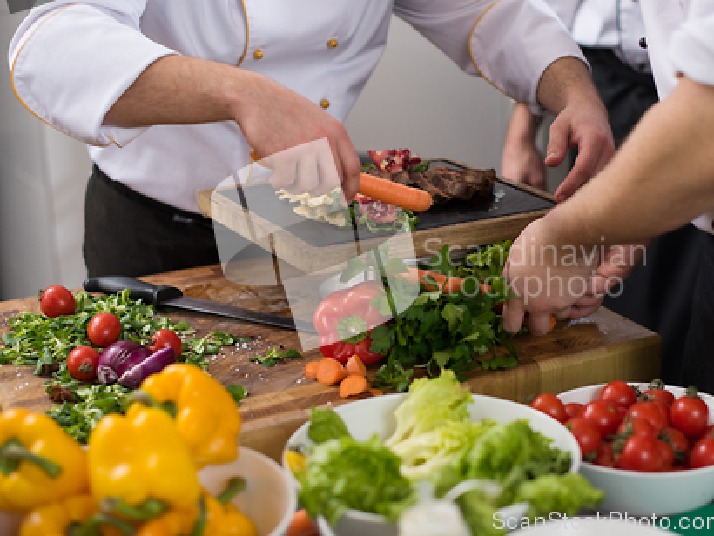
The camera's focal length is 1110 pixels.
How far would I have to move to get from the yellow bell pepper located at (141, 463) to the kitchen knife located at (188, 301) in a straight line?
0.520 m

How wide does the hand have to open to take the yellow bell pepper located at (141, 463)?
0.081 m

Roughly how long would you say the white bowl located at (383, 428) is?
0.223 m

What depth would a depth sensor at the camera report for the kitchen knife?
1.225 m

